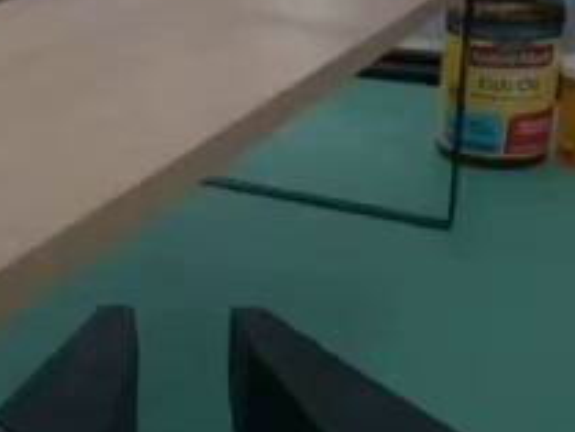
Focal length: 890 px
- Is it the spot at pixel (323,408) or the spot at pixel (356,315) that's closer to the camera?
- The spot at pixel (323,408)
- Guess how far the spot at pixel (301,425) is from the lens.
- 79 millimeters
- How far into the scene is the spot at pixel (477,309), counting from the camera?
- 457 millimeters
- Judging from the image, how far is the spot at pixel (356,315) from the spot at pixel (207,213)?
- 141 millimeters
